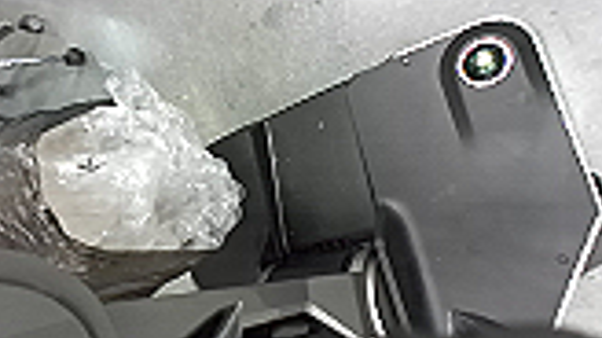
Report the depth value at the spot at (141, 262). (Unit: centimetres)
35.2 cm
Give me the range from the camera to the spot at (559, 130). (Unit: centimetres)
34.4 cm
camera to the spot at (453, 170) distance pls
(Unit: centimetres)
40.1 cm
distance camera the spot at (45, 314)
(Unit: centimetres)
14.3 cm
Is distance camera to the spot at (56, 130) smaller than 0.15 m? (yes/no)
no
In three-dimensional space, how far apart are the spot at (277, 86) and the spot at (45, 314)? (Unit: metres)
0.760 m
